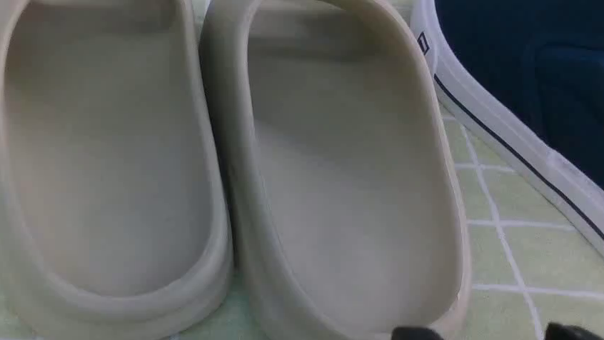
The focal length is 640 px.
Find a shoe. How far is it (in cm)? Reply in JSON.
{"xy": [347, 205], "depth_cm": 27.0}
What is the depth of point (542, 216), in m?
0.304
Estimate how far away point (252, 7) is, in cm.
26.9
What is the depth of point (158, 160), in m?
0.279
